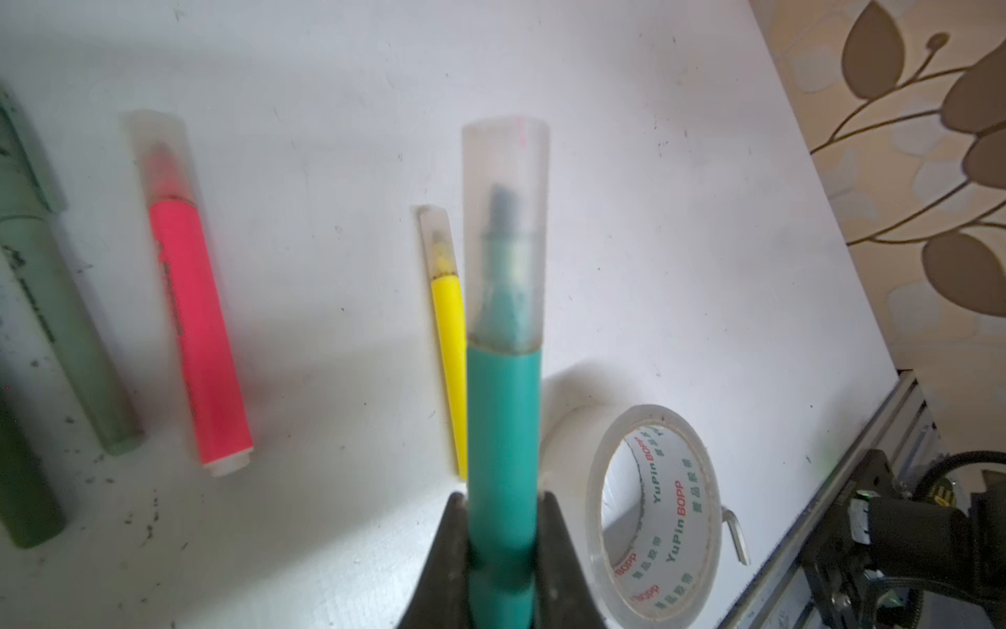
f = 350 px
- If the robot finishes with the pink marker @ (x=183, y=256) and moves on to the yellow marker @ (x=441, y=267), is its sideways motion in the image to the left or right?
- right
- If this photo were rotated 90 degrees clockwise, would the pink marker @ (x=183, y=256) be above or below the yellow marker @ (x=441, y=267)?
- above
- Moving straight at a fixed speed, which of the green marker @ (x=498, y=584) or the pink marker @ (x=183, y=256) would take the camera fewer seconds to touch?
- the green marker
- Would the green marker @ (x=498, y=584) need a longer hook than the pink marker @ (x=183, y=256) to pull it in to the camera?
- no
